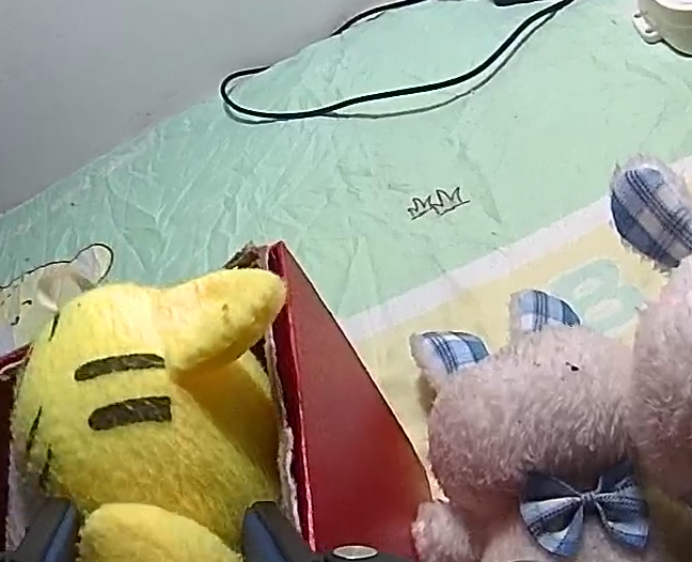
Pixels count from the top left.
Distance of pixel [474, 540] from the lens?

0.233 m.

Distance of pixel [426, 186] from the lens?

0.430 m.

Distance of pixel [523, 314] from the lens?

0.311 m.

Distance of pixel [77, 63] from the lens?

0.596 m.

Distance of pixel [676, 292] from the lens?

0.200 m.

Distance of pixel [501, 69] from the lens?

0.471 m.

